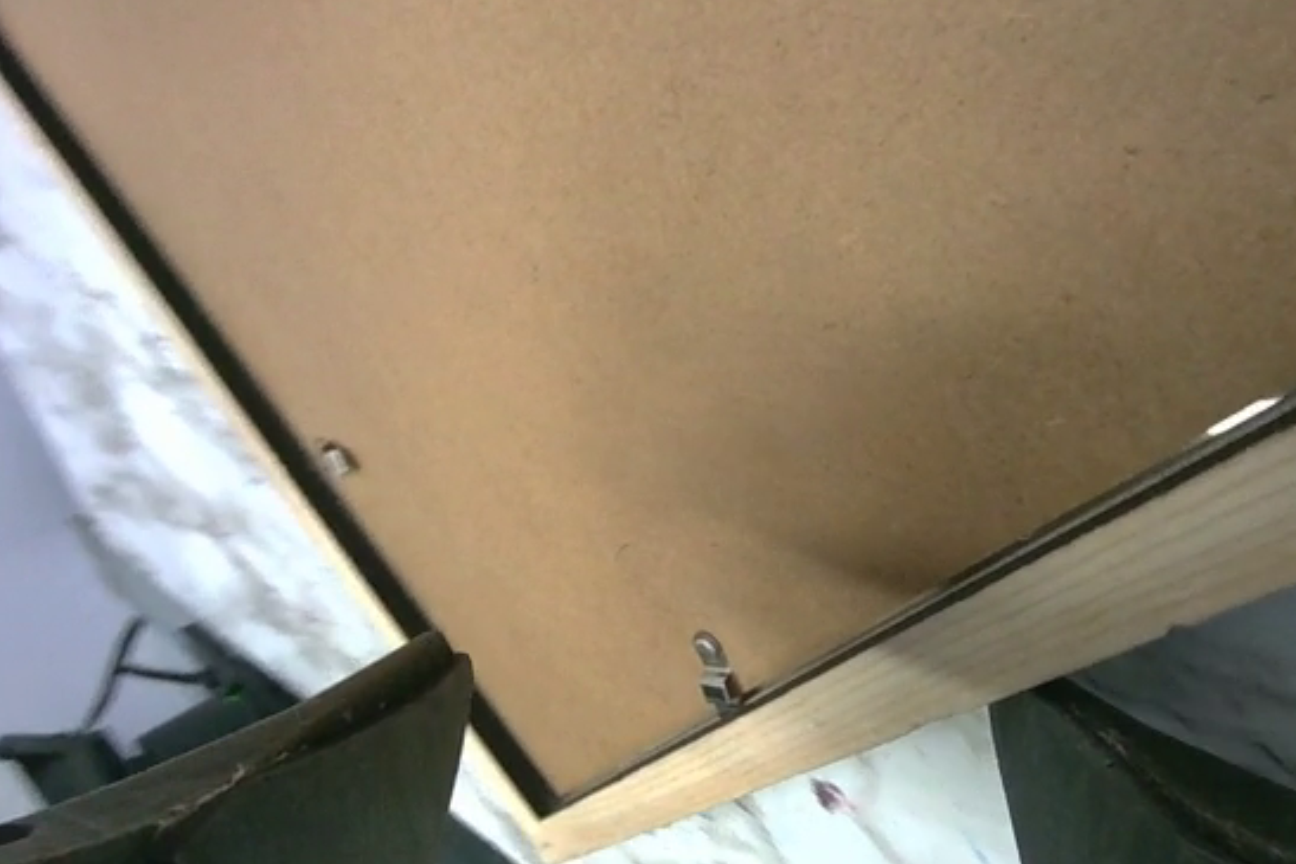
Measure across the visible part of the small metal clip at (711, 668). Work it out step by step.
Real size ~ 1.7 cm
Opposite edges: (696, 635), (731, 711)
Apparent size = sqrt((731 - 696)**2 + (711 - 635)**2) = 84 px
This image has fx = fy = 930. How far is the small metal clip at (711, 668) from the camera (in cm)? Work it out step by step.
Distance from the camera = focal length * real size / apparent size = 930 * 1.7 / 84 = 18.8 cm
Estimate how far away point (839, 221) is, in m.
0.125
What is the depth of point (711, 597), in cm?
18.4
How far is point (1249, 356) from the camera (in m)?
0.099
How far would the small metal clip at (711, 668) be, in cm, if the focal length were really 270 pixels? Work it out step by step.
Distance from the camera = focal length * real size / apparent size = 270 * 1.7 / 84 = 5.5 cm
